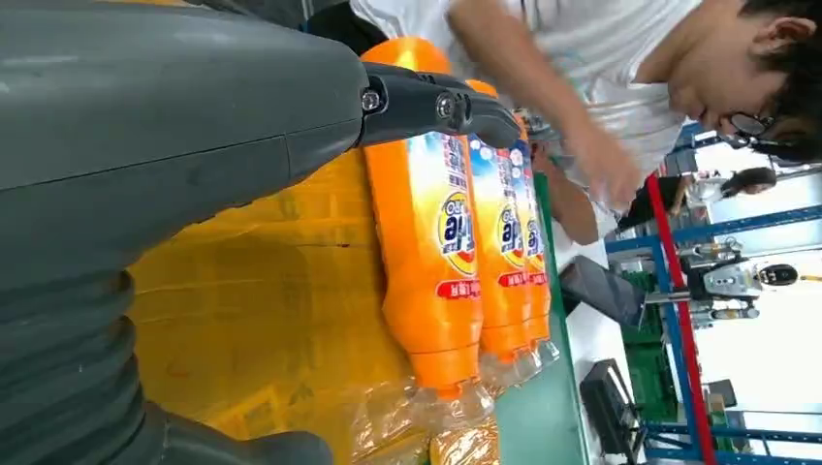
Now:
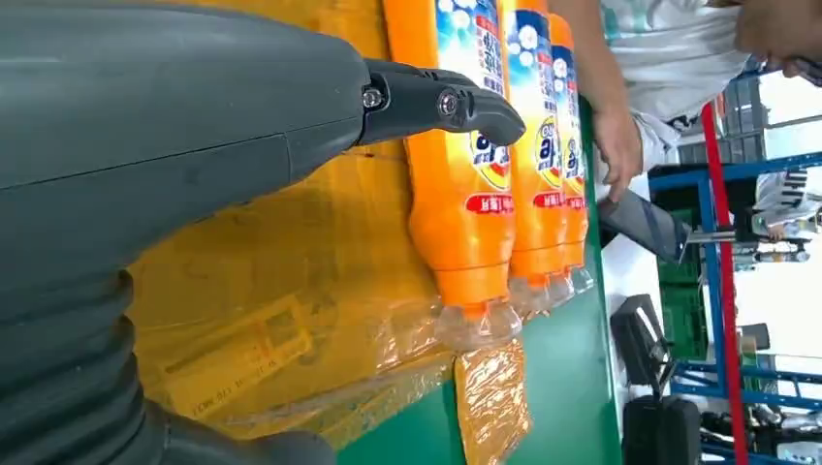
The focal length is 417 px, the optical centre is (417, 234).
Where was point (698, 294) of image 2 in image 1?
[662, 354]
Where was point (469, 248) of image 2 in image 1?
[441, 331]
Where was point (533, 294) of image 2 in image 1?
[503, 369]
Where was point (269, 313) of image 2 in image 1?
[249, 407]
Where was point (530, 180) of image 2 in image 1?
[495, 262]
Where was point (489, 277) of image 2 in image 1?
[460, 358]
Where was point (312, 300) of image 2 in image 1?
[290, 391]
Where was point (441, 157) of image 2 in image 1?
[412, 247]
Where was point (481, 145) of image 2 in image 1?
[448, 236]
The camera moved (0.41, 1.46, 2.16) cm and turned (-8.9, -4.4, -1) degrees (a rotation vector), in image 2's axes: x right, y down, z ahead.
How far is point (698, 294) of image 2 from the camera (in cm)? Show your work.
In image 1: (662, 354)
Lens distortion: small
Without the rotation = (662, 354) rotated by (8.9, 4.4, 1) degrees = (696, 295)
Parallax in x = 696 - 698 = -2 px, too small to triangulate
Depth by eye: about 271.1 cm
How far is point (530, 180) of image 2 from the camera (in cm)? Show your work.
In image 1: (495, 262)
Lens distortion: small
Without the rotation = (495, 262) rotated by (8.9, 4.4, 1) degrees = (529, 199)
Parallax in y = 199 - 180 = 19 px
Pixels from centre = 199 - 234 = -35 px
Depth = (focal length * move down - pixels from centre * move ahead) / parallax = (417 * 1.46 - (-35) * 2.16) / 19 = (608.82 - (-75.6)) / 19 = 684.42 / 19 = 36.0 cm
